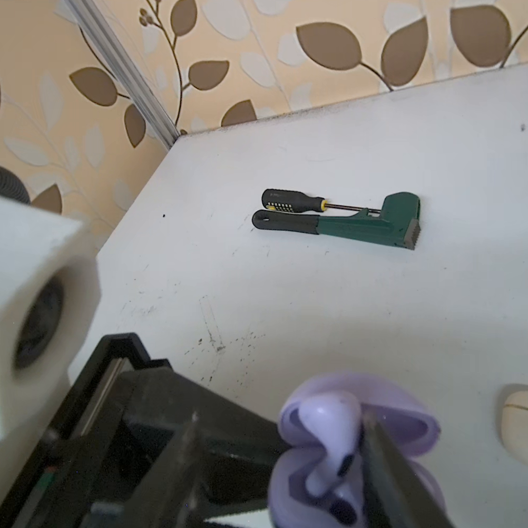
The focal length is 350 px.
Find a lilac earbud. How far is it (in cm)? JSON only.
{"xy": [329, 411], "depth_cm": 9.8}
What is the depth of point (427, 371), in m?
0.295
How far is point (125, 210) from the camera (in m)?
0.768
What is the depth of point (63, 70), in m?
0.656
